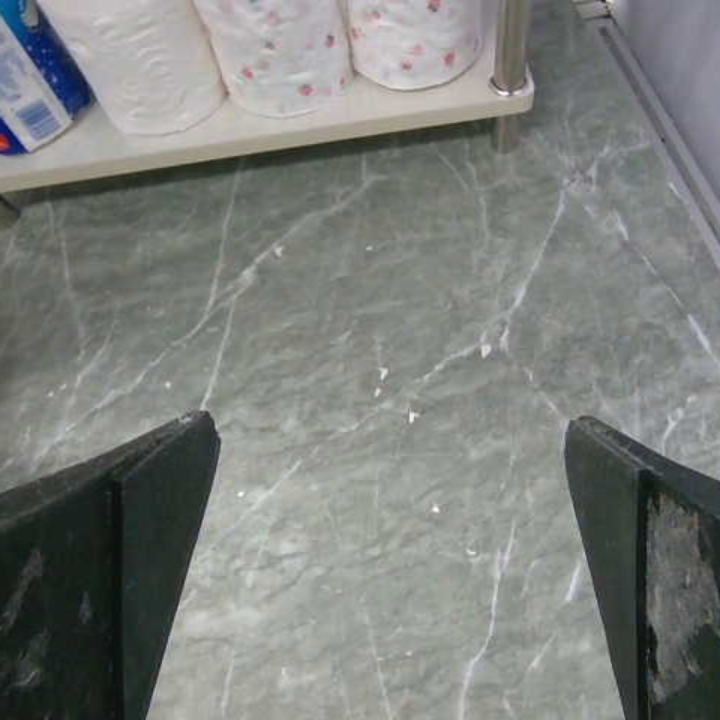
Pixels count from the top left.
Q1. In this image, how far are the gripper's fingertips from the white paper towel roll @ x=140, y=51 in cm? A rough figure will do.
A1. Estimated at 40 cm.

